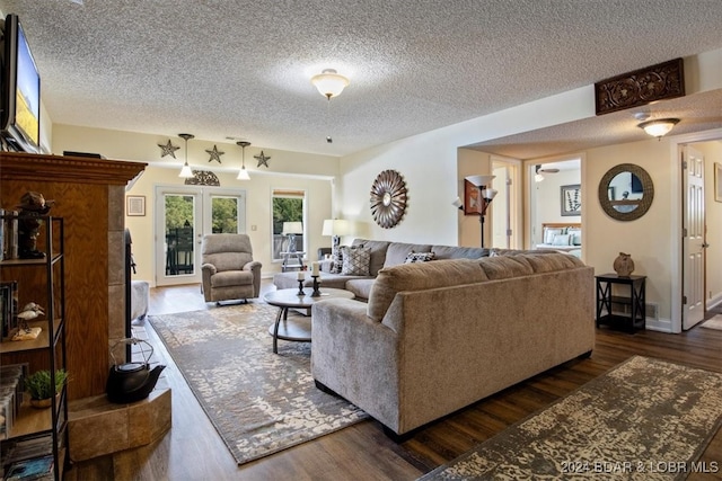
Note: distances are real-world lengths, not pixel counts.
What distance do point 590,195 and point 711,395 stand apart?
2880 mm

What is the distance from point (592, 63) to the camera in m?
3.04

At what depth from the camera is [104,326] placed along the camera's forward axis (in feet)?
6.68

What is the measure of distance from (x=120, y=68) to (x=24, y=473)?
2.88m

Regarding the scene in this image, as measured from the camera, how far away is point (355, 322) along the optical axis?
223 cm

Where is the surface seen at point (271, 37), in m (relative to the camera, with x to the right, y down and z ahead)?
(-0.61, -1.38, 2.59)

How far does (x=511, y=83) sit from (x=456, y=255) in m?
1.91

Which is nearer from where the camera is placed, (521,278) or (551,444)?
(551,444)

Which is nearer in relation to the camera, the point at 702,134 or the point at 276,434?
the point at 276,434

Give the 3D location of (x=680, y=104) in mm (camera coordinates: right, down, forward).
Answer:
(2655, -1133, 3160)

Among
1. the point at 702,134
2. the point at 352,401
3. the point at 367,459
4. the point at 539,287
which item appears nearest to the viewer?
the point at 367,459

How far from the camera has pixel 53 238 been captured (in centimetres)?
188

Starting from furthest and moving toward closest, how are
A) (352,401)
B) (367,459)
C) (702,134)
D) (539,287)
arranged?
(702,134)
(539,287)
(352,401)
(367,459)

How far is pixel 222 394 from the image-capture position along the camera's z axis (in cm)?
260

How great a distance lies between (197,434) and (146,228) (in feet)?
20.8

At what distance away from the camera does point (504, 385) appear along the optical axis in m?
2.56

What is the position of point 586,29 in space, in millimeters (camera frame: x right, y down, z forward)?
(1485, -1392, 2512)

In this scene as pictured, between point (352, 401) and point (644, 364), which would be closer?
point (352, 401)

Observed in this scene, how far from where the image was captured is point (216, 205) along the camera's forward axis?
26.6 feet

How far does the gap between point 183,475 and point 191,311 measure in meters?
3.74

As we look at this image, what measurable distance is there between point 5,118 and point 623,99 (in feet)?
13.9

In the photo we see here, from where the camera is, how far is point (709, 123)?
144 inches

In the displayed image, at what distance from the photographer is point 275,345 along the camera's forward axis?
3.45 metres
